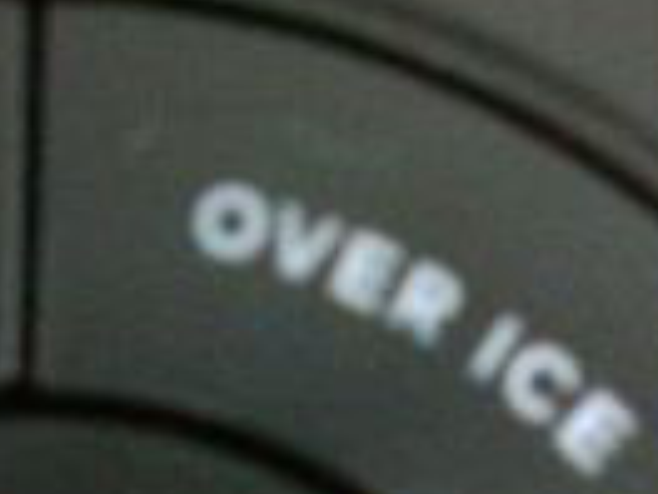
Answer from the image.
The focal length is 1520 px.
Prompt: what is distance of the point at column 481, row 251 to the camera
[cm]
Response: About 4.9 centimetres.

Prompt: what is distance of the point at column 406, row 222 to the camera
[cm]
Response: About 4.9 centimetres.

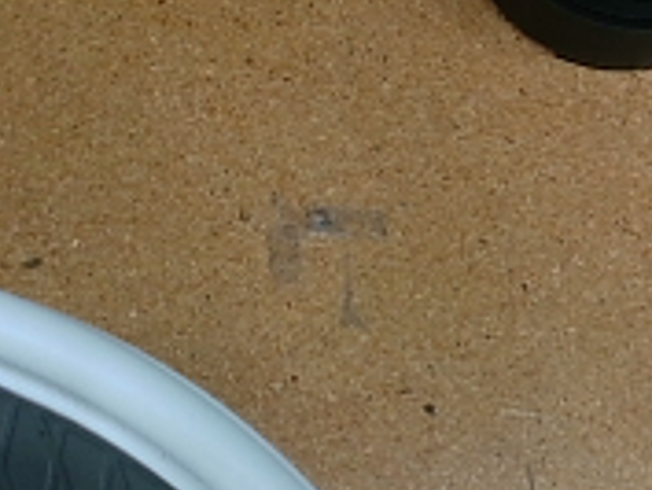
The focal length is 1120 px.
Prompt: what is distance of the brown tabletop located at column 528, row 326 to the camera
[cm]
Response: About 40.8 centimetres.

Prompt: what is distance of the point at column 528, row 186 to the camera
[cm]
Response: About 42.8 centimetres.

